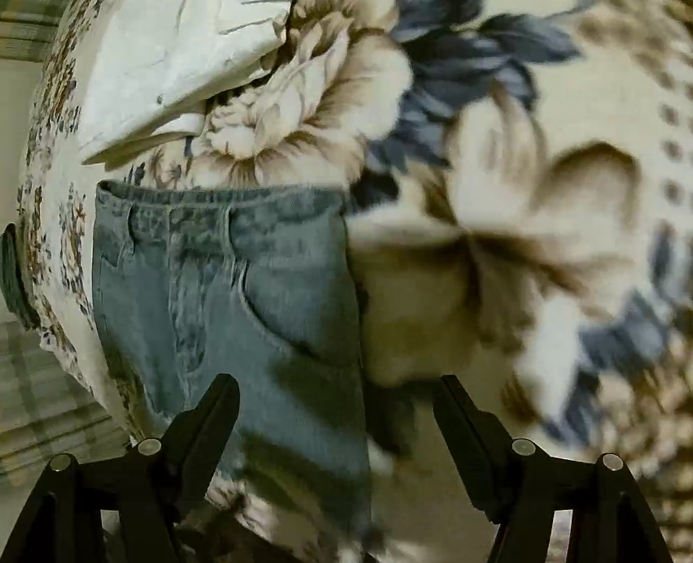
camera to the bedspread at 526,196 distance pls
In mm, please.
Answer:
123 millimetres
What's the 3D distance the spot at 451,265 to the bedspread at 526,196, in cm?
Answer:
4.9 centimetres
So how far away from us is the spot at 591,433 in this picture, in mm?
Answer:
115 millimetres
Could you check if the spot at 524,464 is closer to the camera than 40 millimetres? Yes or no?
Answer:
no
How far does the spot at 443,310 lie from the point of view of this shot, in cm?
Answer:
15.9 centimetres
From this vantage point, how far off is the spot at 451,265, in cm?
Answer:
15.3 centimetres
